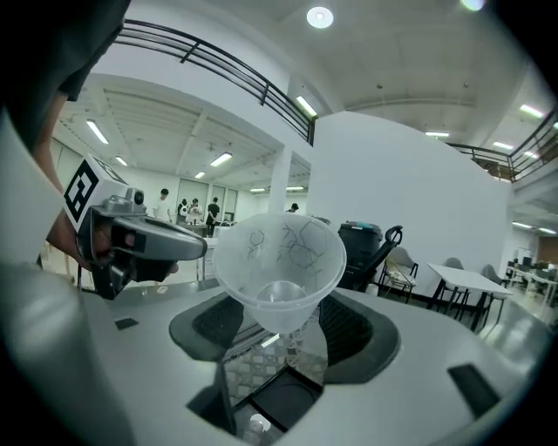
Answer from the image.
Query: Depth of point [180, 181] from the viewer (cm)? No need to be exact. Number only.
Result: 496
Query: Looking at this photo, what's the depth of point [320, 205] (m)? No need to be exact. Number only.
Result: 2.60
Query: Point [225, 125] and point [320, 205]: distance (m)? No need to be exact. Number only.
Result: 2.40
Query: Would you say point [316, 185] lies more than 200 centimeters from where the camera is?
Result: Yes.
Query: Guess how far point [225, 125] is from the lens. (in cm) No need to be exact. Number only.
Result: 200
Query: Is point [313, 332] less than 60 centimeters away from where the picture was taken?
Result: Yes.
